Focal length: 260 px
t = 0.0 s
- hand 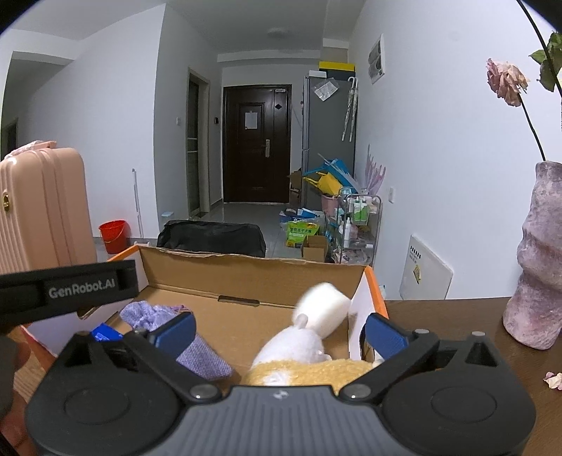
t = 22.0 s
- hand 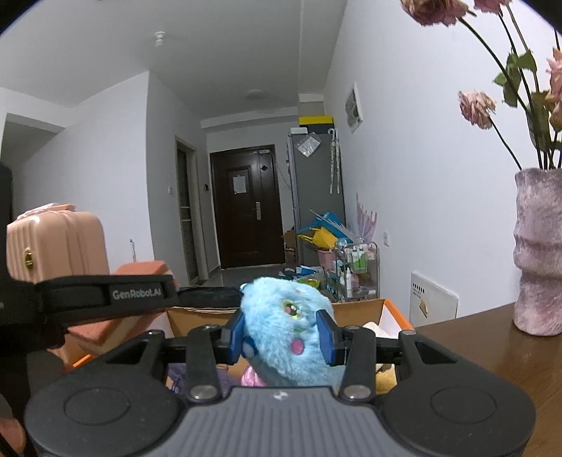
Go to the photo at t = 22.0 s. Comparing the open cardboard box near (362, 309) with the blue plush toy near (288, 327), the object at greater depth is the open cardboard box.
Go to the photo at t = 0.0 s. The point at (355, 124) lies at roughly 2.45 meters from the camera.
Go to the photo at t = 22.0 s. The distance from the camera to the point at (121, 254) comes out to 2.43 meters.
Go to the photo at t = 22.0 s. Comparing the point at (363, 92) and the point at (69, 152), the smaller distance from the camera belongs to the point at (363, 92).
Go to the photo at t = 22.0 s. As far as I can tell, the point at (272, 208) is 4.58 meters from the camera.
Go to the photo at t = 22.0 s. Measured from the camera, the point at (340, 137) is 2.49 meters away.
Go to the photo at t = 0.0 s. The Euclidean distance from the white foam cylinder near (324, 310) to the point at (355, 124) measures 2.71 meters.
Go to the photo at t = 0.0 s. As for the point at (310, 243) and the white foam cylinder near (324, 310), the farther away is the point at (310, 243).
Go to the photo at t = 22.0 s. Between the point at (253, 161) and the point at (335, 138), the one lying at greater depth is the point at (253, 161).
